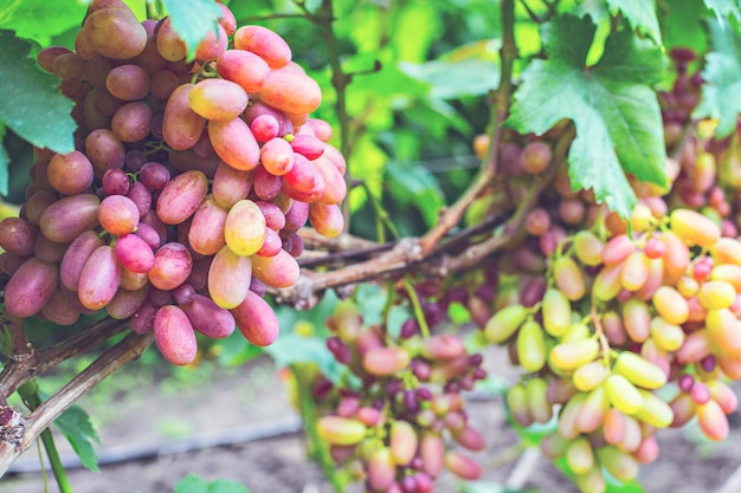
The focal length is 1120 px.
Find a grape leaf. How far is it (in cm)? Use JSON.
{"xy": [597, 108], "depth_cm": 67.2}
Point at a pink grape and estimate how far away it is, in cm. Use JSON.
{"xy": [100, 278], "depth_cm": 48.7}
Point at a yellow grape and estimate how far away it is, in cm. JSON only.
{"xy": [229, 278], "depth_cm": 50.1}
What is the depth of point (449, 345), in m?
0.737
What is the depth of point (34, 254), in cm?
51.3
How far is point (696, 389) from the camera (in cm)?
68.6
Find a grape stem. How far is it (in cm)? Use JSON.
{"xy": [600, 335], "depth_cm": 68.3}
